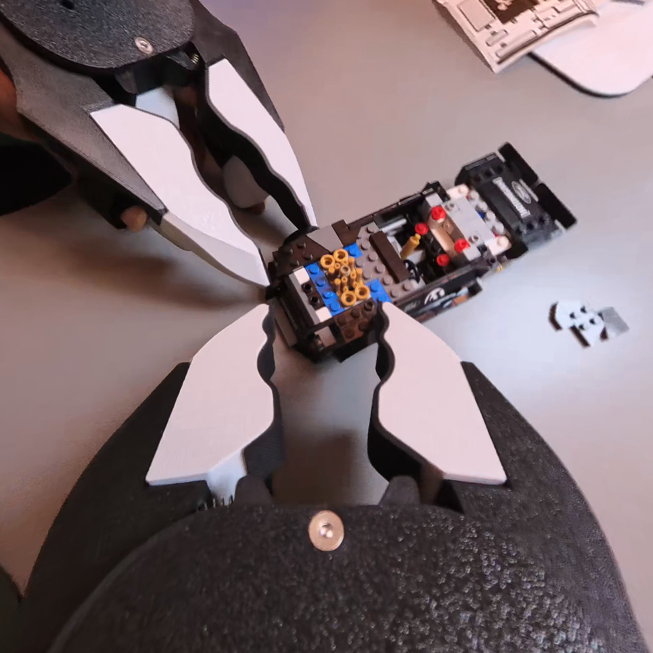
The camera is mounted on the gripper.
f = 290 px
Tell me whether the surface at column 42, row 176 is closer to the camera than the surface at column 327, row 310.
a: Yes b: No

b

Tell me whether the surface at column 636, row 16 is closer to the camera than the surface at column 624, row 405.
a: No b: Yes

a

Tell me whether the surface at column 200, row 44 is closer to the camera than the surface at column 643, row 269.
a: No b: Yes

b

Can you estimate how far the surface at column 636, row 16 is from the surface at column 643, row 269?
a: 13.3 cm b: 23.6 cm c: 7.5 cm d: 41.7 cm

b

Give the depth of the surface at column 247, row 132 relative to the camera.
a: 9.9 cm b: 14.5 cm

b

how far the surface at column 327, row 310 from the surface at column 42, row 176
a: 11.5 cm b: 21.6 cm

b

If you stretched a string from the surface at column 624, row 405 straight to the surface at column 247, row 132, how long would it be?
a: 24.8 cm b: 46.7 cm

a

